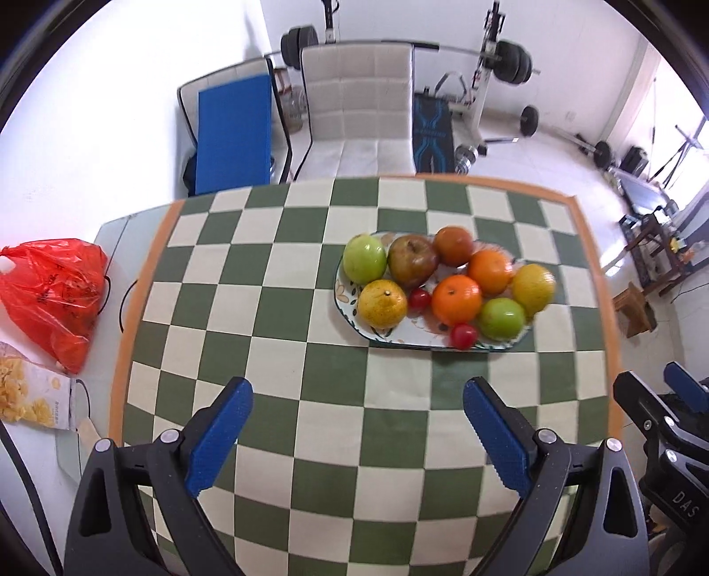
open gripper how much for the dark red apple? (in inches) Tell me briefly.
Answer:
Roughly 2.5 inches.
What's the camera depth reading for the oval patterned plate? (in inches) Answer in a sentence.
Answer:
The oval patterned plate sits about 12.4 inches away.
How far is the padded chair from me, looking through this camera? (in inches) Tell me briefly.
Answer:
Close to 32.5 inches.
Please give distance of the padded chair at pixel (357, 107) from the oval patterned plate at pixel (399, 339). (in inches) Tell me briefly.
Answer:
About 36.3 inches.
